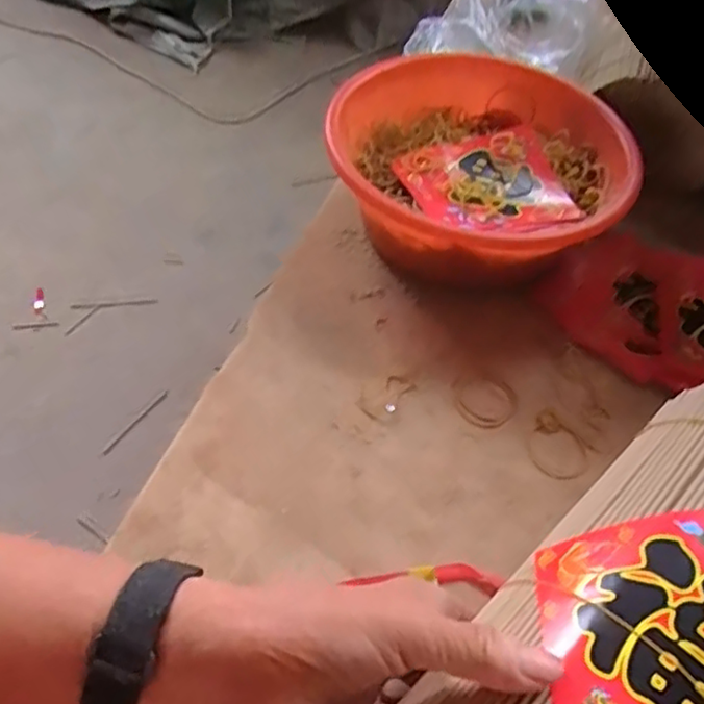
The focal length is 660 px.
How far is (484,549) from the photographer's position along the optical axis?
42.9 cm

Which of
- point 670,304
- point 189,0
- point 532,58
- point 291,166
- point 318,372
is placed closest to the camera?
point 318,372

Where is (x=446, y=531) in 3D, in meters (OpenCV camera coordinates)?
(0.062, 0.118, 0.435)

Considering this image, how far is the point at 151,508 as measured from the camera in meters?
0.431

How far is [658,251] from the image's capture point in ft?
1.967

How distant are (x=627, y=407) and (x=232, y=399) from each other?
0.296 metres

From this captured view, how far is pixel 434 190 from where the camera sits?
22.06 inches

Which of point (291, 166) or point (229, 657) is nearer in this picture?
point (229, 657)

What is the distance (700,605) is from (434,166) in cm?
40.4

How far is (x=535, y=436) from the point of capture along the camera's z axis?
0.488m

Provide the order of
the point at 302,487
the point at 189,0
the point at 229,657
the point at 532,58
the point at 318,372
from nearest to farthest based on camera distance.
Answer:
the point at 229,657
the point at 302,487
the point at 318,372
the point at 532,58
the point at 189,0

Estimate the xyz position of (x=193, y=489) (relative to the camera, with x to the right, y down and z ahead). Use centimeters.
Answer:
(-10.5, 9.1, 43.8)

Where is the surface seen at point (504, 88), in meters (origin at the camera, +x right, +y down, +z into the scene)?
(0.149, -0.258, 0.650)

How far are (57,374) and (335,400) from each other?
68.9 centimetres

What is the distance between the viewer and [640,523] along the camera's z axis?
0.323 meters

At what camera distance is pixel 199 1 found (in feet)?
5.768

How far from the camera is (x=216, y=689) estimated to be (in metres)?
0.269

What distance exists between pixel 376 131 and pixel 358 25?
1419 mm

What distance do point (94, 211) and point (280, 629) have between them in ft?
3.966

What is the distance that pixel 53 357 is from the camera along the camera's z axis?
1066mm

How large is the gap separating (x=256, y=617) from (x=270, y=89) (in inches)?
63.77

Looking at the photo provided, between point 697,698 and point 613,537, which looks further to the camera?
point 613,537

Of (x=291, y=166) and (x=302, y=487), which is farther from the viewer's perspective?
(x=291, y=166)
